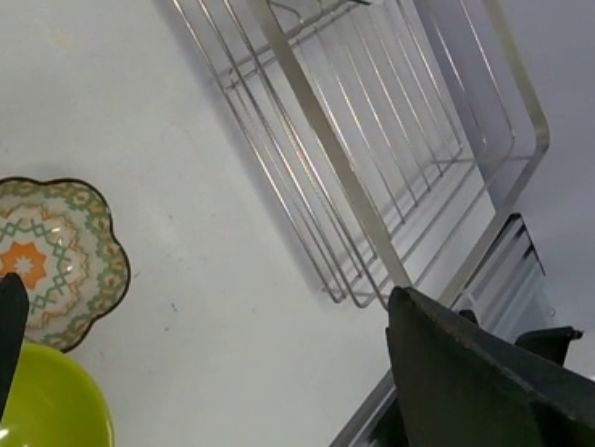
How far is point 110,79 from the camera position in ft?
1.368

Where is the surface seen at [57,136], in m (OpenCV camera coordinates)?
(-0.151, -0.055, 0.383)

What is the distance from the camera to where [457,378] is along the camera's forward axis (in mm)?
107

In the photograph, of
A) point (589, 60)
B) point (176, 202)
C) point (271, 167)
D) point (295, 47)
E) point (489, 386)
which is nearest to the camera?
point (489, 386)

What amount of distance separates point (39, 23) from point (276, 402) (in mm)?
321

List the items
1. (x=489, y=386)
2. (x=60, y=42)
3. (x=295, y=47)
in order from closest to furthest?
1. (x=489, y=386)
2. (x=60, y=42)
3. (x=295, y=47)

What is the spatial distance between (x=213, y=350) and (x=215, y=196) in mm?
114

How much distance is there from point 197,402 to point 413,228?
12.17 inches

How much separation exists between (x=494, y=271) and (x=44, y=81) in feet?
1.843

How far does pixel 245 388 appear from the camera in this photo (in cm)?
46.9

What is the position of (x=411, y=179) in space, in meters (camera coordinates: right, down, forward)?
(0.115, -0.044, 0.660)

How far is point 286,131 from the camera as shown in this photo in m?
0.533

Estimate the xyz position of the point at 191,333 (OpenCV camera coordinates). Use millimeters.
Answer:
(-75, 77, 439)

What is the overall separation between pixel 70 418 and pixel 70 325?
0.058 m

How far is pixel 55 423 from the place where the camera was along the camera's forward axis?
31.4cm

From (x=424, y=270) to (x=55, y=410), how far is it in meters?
0.420

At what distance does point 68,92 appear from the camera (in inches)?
15.47

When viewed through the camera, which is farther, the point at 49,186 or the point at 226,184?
the point at 226,184

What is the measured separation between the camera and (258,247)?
0.496 meters

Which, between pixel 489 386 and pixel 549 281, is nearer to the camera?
pixel 489 386

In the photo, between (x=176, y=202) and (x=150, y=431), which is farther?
(x=176, y=202)

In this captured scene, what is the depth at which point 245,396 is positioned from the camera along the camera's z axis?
1.535 ft

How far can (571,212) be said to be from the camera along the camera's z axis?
31.35 inches
